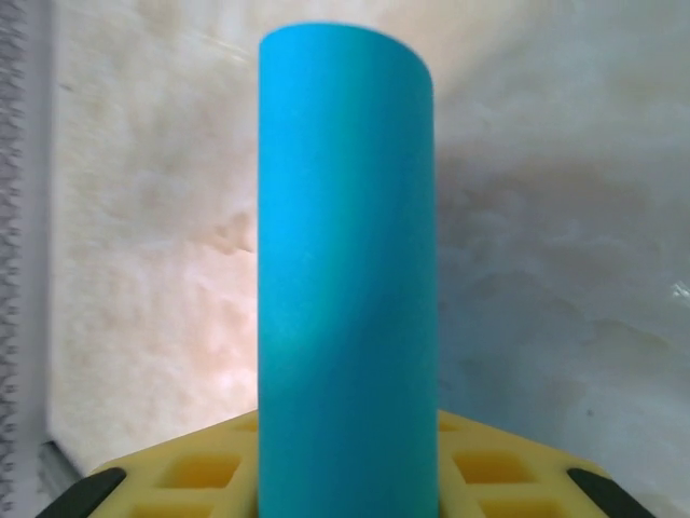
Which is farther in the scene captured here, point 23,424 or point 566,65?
point 23,424

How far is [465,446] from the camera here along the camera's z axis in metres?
0.070

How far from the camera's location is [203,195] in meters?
0.304

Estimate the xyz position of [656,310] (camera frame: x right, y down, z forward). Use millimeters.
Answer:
(90, 13, 121)

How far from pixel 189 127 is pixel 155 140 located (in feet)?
0.204

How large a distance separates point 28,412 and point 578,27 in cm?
82.0

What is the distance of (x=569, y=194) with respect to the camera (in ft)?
0.453

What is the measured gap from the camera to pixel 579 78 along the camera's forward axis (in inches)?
5.38

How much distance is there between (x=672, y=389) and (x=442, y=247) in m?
0.086

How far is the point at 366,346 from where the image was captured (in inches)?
2.03

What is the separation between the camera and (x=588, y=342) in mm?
133

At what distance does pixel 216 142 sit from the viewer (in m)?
0.293

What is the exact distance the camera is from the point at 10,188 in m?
0.625

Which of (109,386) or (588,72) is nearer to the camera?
(588,72)

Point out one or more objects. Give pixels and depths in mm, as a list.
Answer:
- sheet [345, 248]: 53 mm

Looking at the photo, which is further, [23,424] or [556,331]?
[23,424]

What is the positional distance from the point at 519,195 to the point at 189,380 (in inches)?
10.54

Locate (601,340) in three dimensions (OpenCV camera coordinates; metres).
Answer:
(0.080, 0.024, 0.131)
